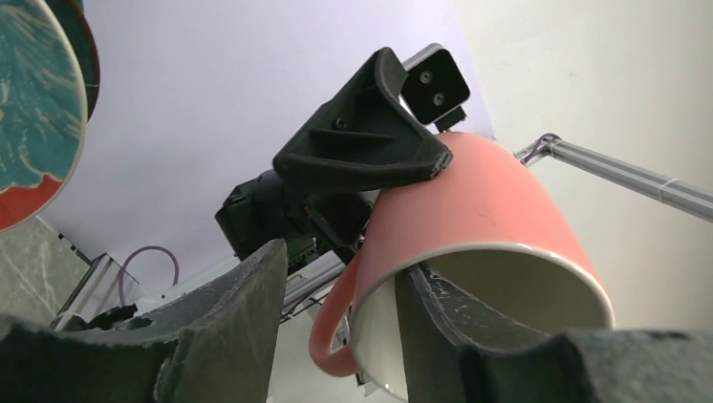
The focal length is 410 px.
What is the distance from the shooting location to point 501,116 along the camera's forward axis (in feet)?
3.392

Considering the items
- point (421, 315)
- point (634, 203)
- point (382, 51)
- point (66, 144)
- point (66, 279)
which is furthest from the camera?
point (634, 203)

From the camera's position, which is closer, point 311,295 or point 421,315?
point 421,315

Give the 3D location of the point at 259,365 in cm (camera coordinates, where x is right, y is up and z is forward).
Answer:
(-2.9, -4.9, 12.3)

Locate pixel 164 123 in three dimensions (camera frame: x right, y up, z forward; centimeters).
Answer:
(-35.1, 14.3, 75.3)

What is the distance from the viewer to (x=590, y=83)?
3.513 feet

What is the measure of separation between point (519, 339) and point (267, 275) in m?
0.082

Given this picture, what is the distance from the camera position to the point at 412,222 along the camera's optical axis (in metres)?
0.138

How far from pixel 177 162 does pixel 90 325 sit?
1.031ft

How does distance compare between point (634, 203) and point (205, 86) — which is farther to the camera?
point (634, 203)

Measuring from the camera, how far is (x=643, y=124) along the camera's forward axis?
46.48 inches

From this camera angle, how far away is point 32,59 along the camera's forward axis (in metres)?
0.221

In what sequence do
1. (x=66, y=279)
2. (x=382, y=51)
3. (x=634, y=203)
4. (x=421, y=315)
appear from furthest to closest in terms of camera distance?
1. (x=634, y=203)
2. (x=66, y=279)
3. (x=382, y=51)
4. (x=421, y=315)

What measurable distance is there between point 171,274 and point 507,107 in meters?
0.878

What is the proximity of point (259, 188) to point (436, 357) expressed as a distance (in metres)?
0.241

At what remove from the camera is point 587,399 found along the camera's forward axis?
39 mm

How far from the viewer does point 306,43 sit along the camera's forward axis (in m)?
0.783

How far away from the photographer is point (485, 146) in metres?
0.172

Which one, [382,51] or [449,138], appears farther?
[382,51]

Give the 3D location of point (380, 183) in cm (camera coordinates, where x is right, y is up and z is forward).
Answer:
(1.0, 0.7, 16.3)

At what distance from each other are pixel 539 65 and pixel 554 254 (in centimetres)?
103.3

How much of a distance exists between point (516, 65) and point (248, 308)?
103.4 centimetres

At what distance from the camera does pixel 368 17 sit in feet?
2.643
